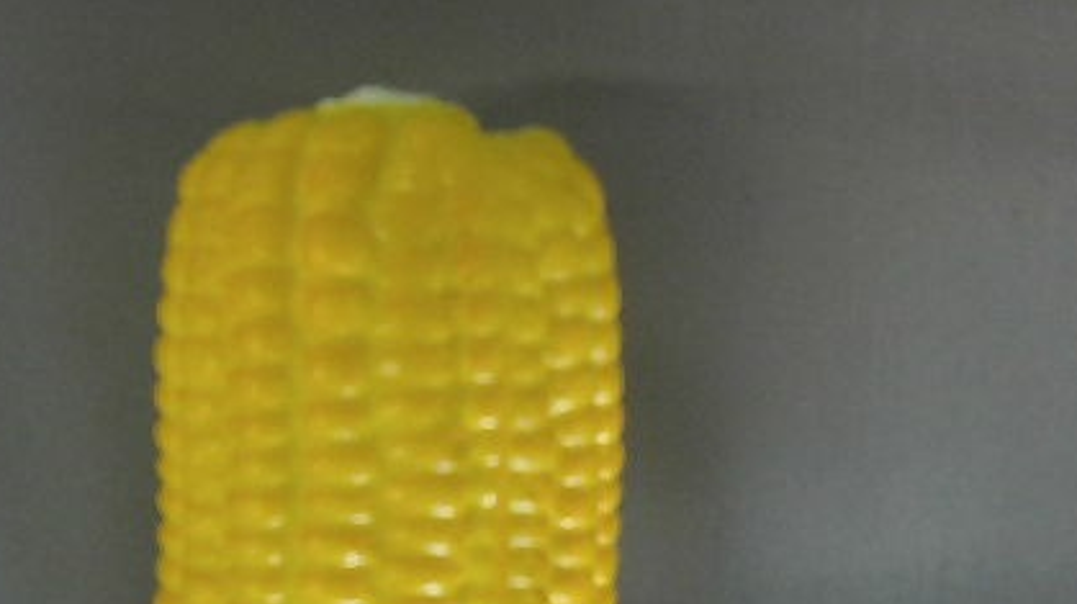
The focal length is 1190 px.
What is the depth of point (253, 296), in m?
0.117
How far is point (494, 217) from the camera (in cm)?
11.6
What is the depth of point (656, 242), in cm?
15.6
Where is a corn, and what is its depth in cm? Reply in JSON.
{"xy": [389, 319], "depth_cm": 11.4}
